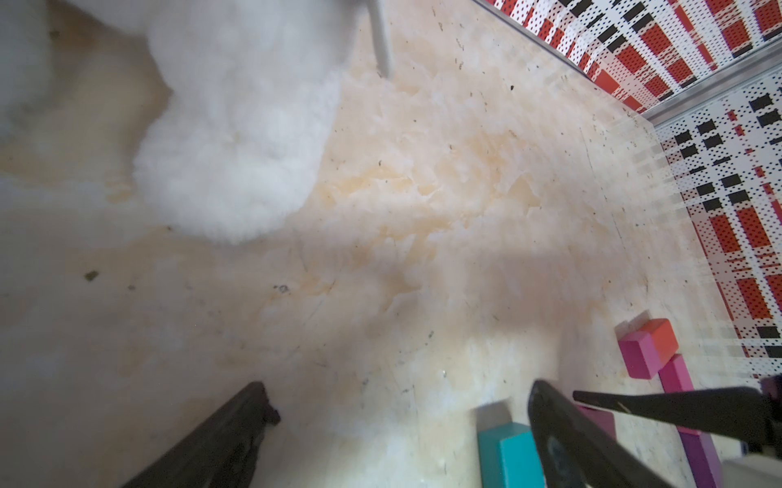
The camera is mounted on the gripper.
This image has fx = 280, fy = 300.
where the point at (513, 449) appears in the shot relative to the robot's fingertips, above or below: below
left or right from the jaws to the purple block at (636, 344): right
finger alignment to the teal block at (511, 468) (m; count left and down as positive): (-0.055, 0.061)
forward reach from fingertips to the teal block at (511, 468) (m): 0.008
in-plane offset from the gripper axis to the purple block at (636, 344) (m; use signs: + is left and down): (-0.206, 0.091)
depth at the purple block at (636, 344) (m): 0.234
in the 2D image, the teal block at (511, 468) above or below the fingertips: below
